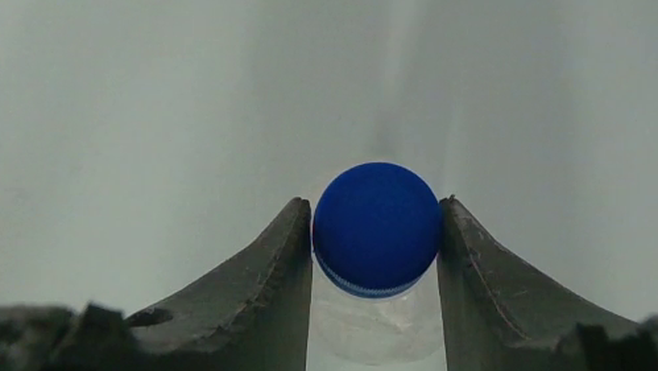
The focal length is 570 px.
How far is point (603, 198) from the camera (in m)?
0.418
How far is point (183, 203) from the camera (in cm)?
41.6
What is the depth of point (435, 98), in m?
0.457
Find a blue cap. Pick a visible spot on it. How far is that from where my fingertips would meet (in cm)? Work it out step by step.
Where the fingertips would meet: pixel (375, 211), depth ≈ 14.9 cm
Blue cap: pixel (379, 218), depth ≈ 13.2 cm
Ahead = object depth - fingertip depth = 13.2 - 14.9 = -1.7 cm
Right of the fingertips ≈ 0.1 cm
Down from the fingertips ≈ 0.0 cm
Total distance = √(ahead² + right² + down²) = √((-1.7)² + 0.1² + 0.0²) = 1.7 cm
